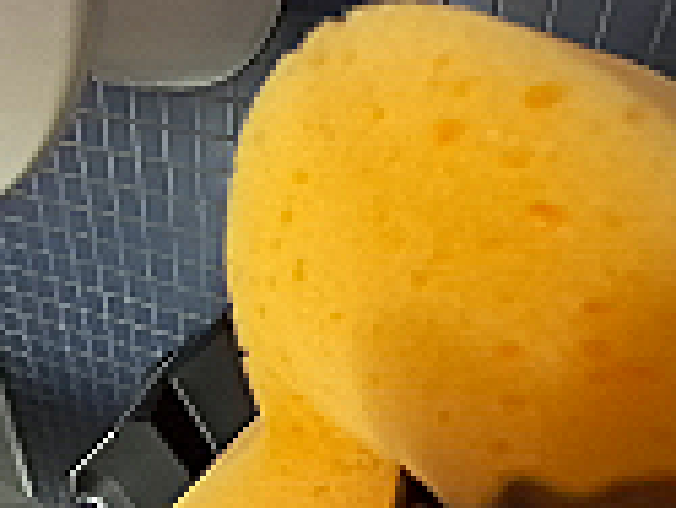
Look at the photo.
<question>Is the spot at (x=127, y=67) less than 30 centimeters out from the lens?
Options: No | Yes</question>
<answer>No</answer>
